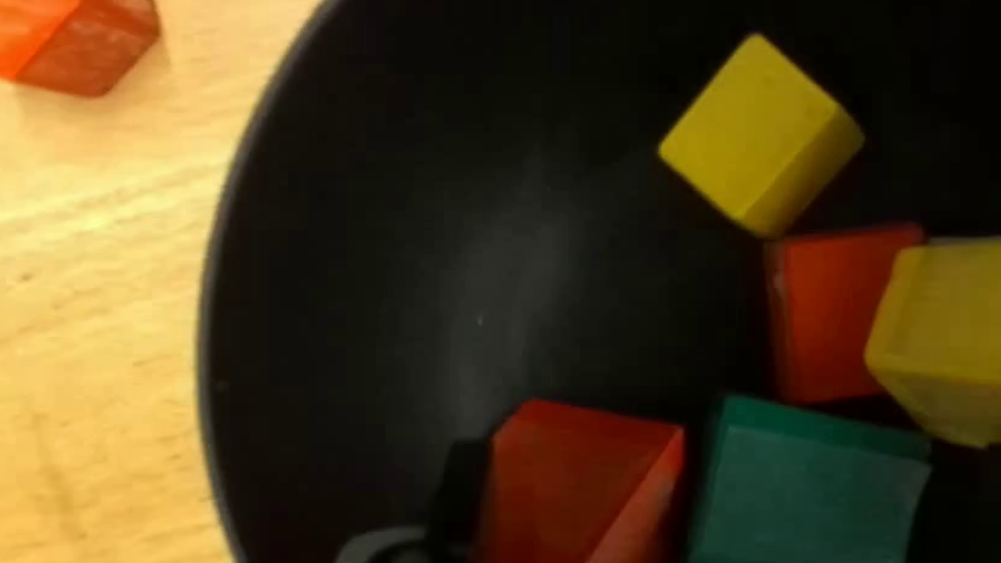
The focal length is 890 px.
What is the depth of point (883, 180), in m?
0.183
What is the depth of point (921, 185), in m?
0.181
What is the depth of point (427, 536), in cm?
12.0
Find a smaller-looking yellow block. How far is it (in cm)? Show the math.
Position in the image: (757, 133)
Endpoints: (707, 199), (812, 81)
Span in pixels = sqrt((812 - 707)^2 + (199 - 81)^2) = 158 px
Real span ≈ 2.8 cm
Depth = focal length * real span / span in pixels = 890 * 2.8 / 158 = 15.8 cm
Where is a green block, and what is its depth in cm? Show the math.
Position in the image: (810, 512)
Endpoints: (701, 487), (910, 534)
Span in pixels = sqrt((910 - 701)^2 + (534 - 487)^2) = 214 px
Real span ≈ 4.1 cm
Depth = focal length * real span / span in pixels = 890 * 4.1 / 214 = 17.1 cm
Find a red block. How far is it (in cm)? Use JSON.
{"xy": [580, 505], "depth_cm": 16.2}
